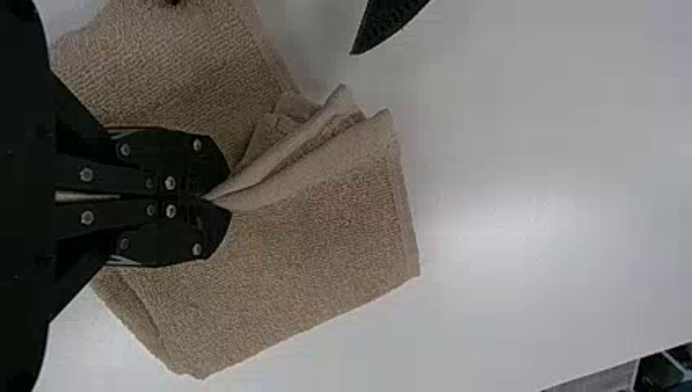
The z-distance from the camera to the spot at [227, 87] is 19 cm.
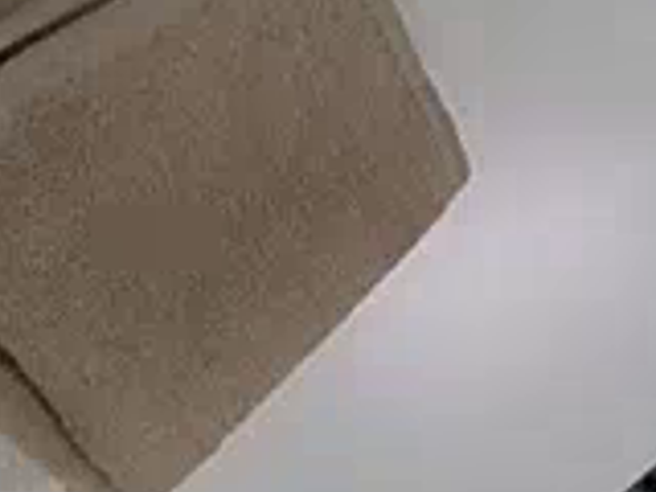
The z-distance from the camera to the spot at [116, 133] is 27 cm.
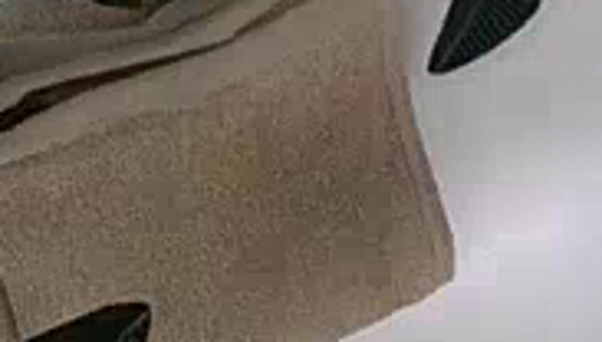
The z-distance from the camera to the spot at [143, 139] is 28 cm.
